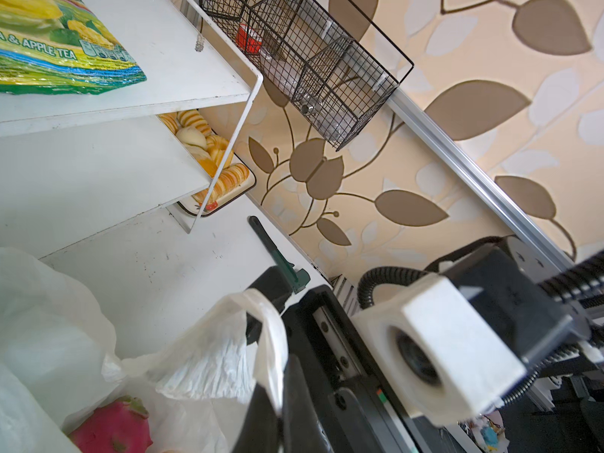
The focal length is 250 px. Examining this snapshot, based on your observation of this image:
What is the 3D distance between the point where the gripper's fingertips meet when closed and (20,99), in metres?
0.230

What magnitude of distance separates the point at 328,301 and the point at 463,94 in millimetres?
490

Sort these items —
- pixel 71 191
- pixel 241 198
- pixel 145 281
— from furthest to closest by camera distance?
1. pixel 241 198
2. pixel 145 281
3. pixel 71 191

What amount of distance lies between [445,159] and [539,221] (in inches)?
8.00

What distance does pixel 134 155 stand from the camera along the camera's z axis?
1.248ft

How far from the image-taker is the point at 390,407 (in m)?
0.127

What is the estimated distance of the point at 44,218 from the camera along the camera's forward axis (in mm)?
268

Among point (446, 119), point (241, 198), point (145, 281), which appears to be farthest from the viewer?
point (241, 198)

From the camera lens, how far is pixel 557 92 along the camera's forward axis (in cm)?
42.6

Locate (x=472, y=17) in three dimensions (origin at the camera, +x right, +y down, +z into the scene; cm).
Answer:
(26.8, -31.1, 42.5)

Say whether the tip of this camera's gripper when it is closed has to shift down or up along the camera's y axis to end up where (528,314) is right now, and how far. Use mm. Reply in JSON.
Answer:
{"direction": "up", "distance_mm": 28}

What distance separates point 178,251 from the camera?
1.674ft

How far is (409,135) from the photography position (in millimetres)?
539

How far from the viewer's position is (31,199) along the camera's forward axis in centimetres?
26.9

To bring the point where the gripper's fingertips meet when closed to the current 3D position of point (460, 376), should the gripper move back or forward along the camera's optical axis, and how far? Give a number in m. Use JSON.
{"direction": "back", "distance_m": 0.018}

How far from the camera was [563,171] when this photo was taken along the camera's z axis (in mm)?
466

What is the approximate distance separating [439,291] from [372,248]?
0.629 meters

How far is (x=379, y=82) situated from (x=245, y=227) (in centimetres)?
42.3

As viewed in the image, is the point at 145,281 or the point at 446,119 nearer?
the point at 145,281

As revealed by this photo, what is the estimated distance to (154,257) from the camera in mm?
476

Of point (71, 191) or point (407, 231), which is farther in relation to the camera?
point (407, 231)

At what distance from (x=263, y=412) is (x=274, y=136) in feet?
2.211

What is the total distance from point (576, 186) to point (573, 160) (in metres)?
0.045

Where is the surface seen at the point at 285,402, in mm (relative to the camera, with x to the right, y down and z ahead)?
(-5, 45, 70)

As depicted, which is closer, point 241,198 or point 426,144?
point 426,144

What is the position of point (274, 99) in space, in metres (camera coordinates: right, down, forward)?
(-0.071, -0.299, 0.634)

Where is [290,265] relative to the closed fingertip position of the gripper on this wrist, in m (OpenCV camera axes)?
(-0.024, 0.043, 0.549)
